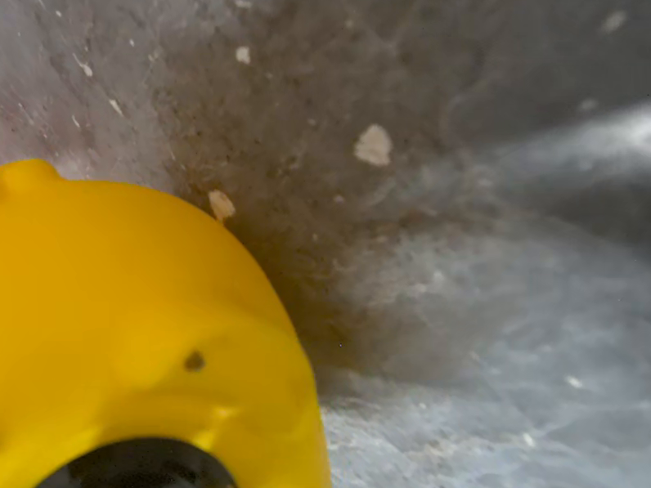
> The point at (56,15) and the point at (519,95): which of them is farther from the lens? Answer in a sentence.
Of the point at (56,15) and the point at (519,95), the more distant from the viewpoint is the point at (56,15).
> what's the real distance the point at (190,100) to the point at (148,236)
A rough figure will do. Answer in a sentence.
The distance from the point at (190,100) to the point at (148,236) is 3 cm.
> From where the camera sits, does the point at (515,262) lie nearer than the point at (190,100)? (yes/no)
yes
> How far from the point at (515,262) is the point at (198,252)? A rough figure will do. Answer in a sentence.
The segment joining the point at (198,252) and the point at (515,262) has a length of 5 cm.
